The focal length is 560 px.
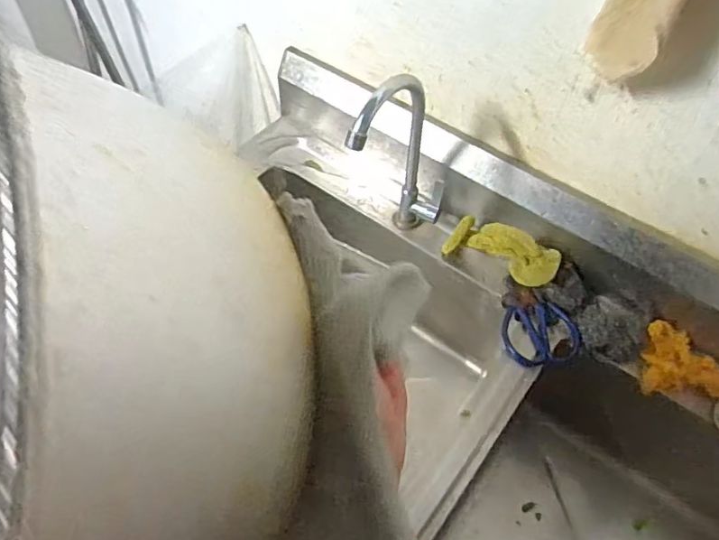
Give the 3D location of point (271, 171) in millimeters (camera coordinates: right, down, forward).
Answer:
(-154, -173, 981)

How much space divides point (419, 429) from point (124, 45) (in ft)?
3.52

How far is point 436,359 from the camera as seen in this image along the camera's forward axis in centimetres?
104.2

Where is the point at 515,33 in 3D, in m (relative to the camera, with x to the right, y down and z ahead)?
(0.192, -0.291, 0.692)

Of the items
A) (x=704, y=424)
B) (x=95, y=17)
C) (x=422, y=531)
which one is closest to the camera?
(x=422, y=531)

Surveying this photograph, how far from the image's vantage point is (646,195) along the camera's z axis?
0.73 metres

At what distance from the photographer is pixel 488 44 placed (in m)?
0.72

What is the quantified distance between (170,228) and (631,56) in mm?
566

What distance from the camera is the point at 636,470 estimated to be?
860 mm

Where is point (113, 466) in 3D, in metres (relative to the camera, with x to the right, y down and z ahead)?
(-0.071, 0.057, 0.162)

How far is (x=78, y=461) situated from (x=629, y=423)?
0.89m

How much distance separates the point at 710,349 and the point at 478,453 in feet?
1.12

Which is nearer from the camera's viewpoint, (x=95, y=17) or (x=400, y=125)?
(x=400, y=125)

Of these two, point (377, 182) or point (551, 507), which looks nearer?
point (551, 507)

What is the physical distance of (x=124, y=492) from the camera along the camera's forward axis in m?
0.17

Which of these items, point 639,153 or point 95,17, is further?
point 95,17

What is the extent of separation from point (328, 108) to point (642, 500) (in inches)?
31.57

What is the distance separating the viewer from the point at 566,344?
2.634ft

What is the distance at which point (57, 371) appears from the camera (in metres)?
0.15

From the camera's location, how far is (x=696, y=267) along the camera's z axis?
2.425 ft

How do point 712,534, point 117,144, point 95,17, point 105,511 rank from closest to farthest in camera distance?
point 105,511, point 117,144, point 712,534, point 95,17

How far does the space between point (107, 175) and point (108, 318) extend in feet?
0.17

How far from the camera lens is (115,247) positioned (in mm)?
177
